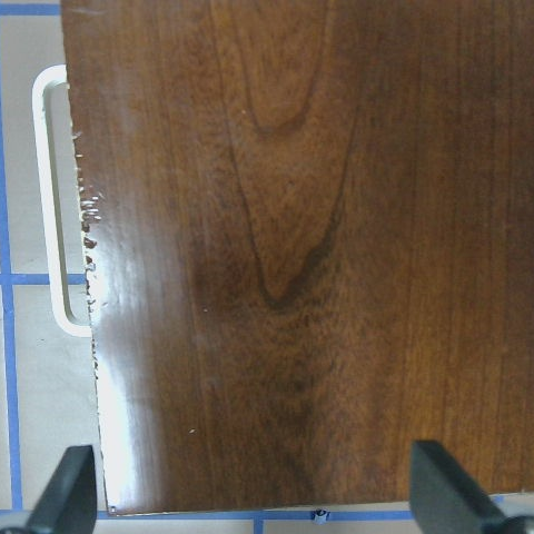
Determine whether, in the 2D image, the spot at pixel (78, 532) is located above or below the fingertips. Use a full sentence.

The spot at pixel (78, 532) appears below the fingertips in the 2D image.

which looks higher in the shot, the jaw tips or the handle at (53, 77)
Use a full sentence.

In the shot, the handle at (53, 77) appears higher than the jaw tips.

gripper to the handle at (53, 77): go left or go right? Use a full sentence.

In this image, the handle at (53, 77) sits on the gripper's left.

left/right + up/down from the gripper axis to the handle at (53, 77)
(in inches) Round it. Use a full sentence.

To line the gripper up with the handle at (53, 77) in its own frame, it should move 4 in to the left and 6 in up.

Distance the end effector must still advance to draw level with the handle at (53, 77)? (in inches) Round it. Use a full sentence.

To be level with the handle at (53, 77), the gripper must still advance 7 in.

